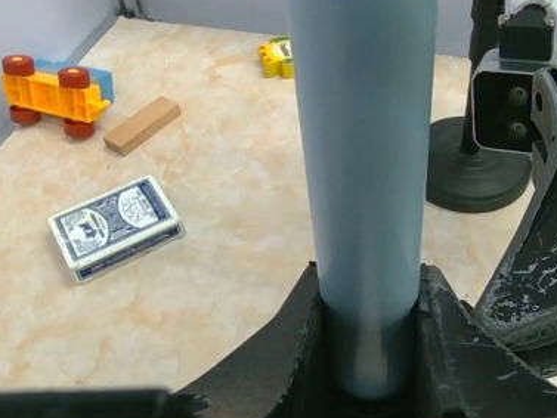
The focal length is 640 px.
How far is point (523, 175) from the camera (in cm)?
55.6
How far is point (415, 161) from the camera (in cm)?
9.2
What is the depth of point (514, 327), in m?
0.163
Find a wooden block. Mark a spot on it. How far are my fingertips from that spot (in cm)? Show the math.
Where the fingertips would meet: at (375, 281), depth ≈ 14.9 cm
Wooden block: at (149, 120), depth ≈ 61.3 cm
Ahead = object depth − fingertip depth = 61.3 − 14.9 = 46.4 cm
Right of the fingertips ≈ -21.7 cm
Down from the fingertips ≈ -9.4 cm
Total distance = √(ahead² + right² + down²) = √(46.4² + (-21.7)² + (-9.4)²) = 52.1 cm
